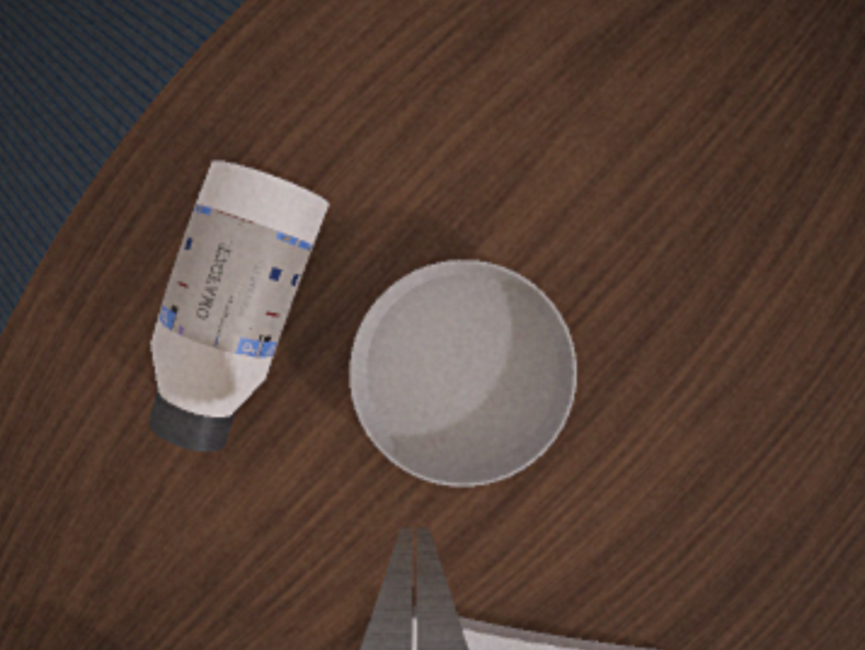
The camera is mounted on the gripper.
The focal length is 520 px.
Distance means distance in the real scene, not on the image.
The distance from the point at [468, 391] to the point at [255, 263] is 3.4 inches.
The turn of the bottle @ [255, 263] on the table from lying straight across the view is 68 degrees.
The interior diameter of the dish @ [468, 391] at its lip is 3.0 inches.
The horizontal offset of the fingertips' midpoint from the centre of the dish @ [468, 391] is 1.6 inches.
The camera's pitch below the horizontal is 88 degrees.
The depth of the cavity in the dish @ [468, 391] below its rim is 0.5 inches.
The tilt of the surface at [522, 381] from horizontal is 0 degrees.
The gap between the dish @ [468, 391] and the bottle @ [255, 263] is 1.0 inches.
